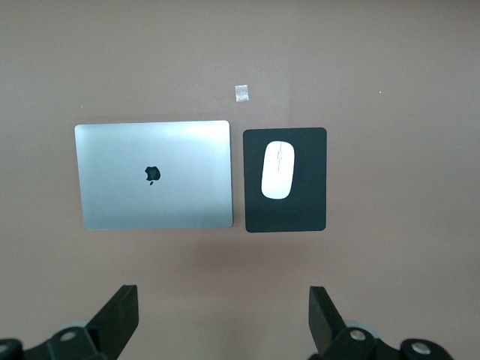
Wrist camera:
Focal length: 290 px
Which one would be bigger if you held them side by side, the laptop or the white mouse? Answer in JSON. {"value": "laptop"}
Pick the white mouse as your reference: is the laptop to the left or to the right in the frame? Answer in JSON. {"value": "left"}
